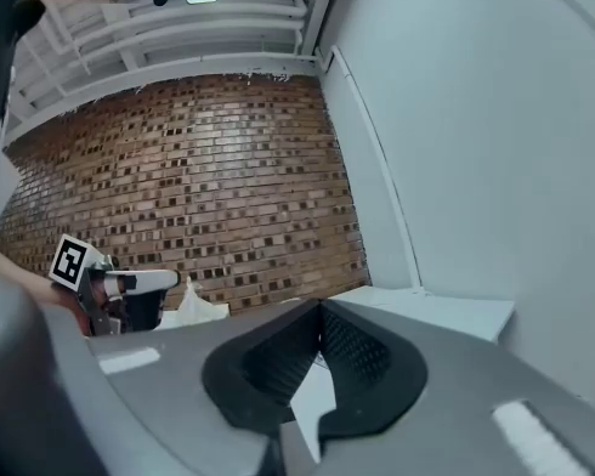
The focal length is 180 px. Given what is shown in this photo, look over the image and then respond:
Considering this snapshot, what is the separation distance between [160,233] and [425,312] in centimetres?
127.8

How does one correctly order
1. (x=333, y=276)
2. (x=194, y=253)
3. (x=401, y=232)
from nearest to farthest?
1. (x=401, y=232)
2. (x=194, y=253)
3. (x=333, y=276)

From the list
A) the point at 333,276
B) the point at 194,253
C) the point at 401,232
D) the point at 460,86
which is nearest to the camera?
the point at 460,86

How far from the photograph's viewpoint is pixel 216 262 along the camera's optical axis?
0.977 m

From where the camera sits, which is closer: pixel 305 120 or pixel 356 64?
pixel 356 64

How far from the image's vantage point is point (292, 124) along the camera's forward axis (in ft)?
3.721

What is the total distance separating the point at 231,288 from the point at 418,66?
4.364 ft

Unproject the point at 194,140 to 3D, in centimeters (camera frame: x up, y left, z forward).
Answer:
(59.6, 67.8, 101.4)

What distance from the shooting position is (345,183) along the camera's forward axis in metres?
1.150

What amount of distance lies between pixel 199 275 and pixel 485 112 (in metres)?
1.353

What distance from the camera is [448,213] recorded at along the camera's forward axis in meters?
0.501

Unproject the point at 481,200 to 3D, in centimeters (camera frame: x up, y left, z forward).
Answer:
(8.9, -53.6, 37.3)

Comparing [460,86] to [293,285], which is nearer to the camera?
[460,86]

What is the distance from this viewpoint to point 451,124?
1.281ft

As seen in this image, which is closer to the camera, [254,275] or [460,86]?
[460,86]

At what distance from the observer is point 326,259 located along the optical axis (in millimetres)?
1076

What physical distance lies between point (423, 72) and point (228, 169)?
42.98 inches

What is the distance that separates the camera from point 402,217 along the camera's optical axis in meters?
0.724

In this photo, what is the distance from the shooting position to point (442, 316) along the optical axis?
17.35 inches

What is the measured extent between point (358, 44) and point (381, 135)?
0.618 metres

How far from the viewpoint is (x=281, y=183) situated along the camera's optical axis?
1.079 meters

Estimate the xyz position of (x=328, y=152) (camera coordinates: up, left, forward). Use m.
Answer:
(0.589, -0.205, 1.158)

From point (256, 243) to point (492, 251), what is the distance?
1026mm
